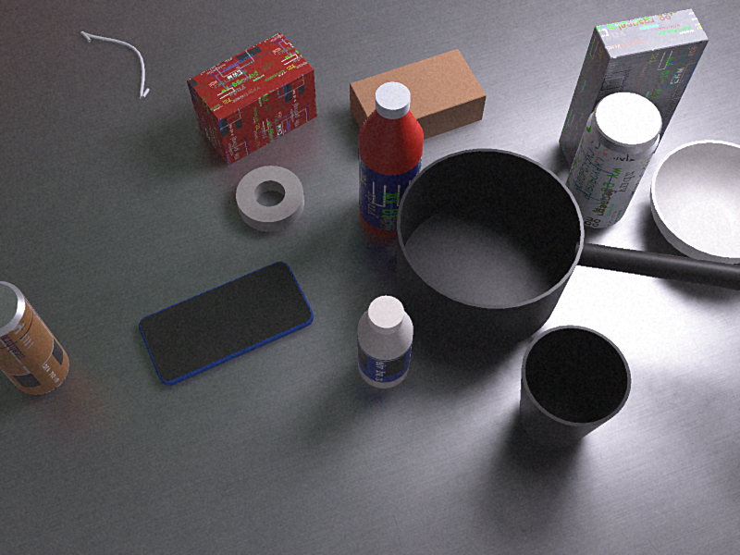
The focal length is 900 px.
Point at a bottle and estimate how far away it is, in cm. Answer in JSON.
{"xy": [388, 158], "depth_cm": 80.5}
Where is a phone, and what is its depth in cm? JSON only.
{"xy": [225, 323], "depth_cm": 86.8}
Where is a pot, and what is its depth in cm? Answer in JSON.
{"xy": [506, 249], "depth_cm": 91.3}
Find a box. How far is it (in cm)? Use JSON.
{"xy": [635, 67], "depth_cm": 83.0}
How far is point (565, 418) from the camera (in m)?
0.83
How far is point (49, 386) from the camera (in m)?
0.83
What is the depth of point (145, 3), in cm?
107.3
